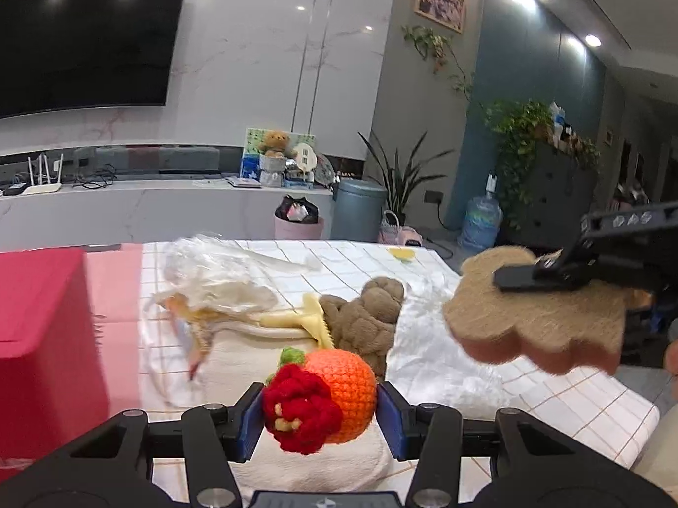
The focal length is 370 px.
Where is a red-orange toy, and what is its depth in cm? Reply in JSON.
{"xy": [319, 400], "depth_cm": 12.0}
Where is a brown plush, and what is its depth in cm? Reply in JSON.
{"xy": [363, 324], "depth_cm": 31.0}
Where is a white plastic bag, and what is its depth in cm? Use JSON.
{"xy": [428, 366], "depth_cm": 30.1}
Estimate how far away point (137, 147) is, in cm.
156.1
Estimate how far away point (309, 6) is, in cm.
153.3
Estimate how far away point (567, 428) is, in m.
0.281
